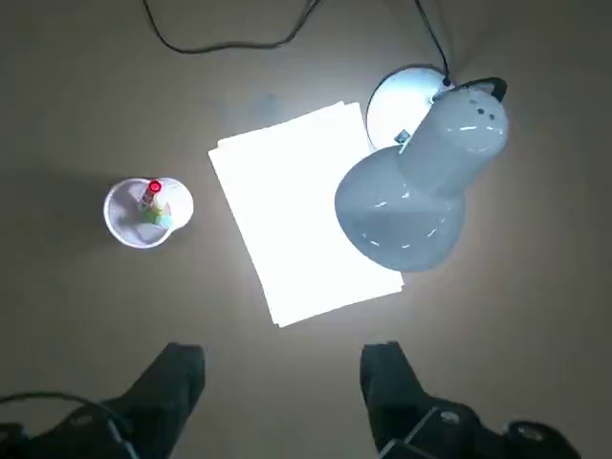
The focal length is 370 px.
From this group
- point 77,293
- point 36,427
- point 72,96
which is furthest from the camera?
point 36,427

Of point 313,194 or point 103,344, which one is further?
point 103,344

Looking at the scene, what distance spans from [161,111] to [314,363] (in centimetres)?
46.2

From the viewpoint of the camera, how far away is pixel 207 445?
2.112ft

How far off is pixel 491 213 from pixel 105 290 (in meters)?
0.621

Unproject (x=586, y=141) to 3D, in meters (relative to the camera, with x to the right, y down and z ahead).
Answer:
(0.419, -0.140, 0.553)

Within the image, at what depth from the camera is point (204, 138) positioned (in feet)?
1.782

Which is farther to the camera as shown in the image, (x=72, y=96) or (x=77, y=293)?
(x=77, y=293)

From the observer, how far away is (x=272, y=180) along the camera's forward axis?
55.6 centimetres

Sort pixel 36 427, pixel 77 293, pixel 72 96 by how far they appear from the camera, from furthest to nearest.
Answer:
pixel 36 427
pixel 77 293
pixel 72 96

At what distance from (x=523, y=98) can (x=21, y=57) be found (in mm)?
723

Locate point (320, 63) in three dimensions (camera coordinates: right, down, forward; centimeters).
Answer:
(1.7, -24.3, 52.6)

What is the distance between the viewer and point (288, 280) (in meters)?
0.588

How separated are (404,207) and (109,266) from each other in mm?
494

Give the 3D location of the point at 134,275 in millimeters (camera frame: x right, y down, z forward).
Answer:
(-276, 67, 582)

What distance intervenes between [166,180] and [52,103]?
7.76 inches

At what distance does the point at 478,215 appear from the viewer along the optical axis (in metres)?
0.573

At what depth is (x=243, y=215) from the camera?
565 millimetres

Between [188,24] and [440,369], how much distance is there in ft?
2.172

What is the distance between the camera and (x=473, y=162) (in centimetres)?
23.0

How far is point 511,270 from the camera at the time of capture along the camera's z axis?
591 mm

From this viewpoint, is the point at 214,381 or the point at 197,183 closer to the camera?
the point at 197,183

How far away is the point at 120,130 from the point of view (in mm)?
539
